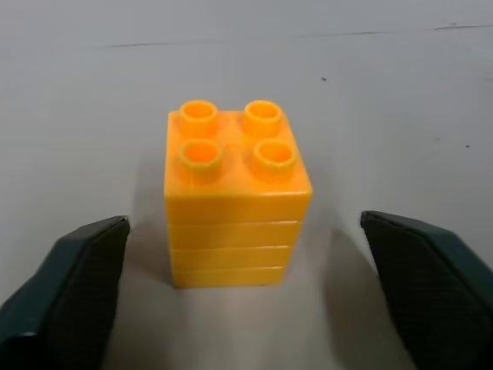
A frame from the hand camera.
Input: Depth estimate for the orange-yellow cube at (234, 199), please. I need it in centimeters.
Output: 7.4 centimeters.
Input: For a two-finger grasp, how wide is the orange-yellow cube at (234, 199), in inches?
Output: 1.2 inches.
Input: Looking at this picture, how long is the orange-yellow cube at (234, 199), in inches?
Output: 1.9 inches.
